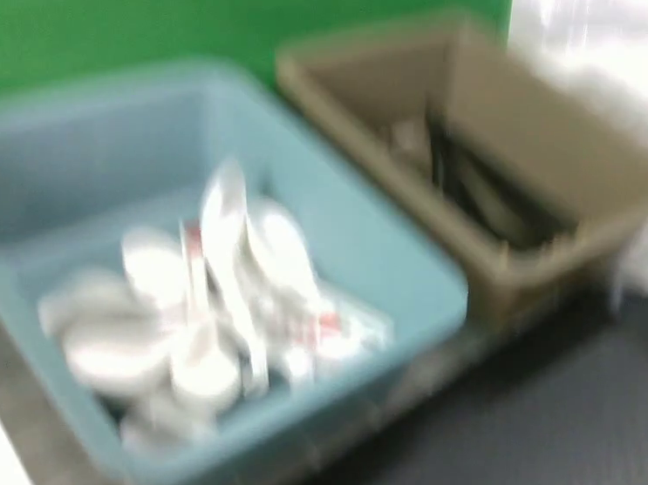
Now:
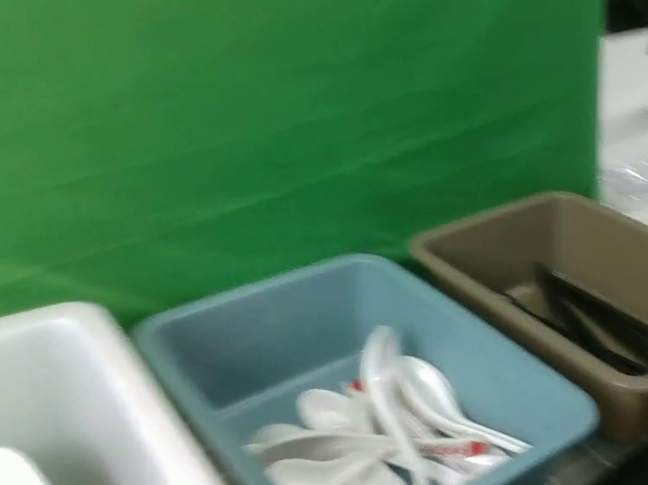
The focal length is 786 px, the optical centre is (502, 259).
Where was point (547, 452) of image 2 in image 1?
[411, 347]
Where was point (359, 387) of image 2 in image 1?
[196, 232]
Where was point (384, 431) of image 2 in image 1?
[218, 290]
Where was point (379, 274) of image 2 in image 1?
[232, 98]
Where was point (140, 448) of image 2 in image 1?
out of view
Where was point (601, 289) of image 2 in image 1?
[491, 143]
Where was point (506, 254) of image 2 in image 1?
[389, 90]
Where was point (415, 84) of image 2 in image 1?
out of view
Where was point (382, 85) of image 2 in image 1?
out of view
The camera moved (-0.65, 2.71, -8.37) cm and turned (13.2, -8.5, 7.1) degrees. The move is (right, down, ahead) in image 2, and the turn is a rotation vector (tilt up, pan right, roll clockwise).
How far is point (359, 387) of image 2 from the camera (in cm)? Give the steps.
In image 1: (196, 232)
Lens distortion: small
With the camera's turn undone = (196, 232) rotated by (-13.2, 8.5, -7.1) degrees = (329, 443)
Parallax in y = 443 - 387 = 56 px
Pixels from centre = 443 - 259 = 184 px
Depth = (focal length * move down - pixels from centre * move ahead) / parallax = (786 * 2.71 - 184 * (-8.37)) / 56 = (2130.06 - (-1540.08)) / 56 = 3670.14 / 56 = 65.5 cm
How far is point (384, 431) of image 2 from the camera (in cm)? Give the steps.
In image 1: (218, 290)
Lens distortion: small
With the camera's turn undone = (218, 290) rotated by (-13.2, 8.5, -7.1) degrees = (353, 499)
Parallax in y = 499 - 431 = 68 px
Pixels from centre = 499 - 259 = 240 px
Depth = (focal length * move down - pixels from centre * move ahead) / parallax = (786 * 2.71 - 240 * (-8.37)) / 68 = (2130.06 - (-2008.8)) / 68 = 4138.86 / 68 = 60.9 cm
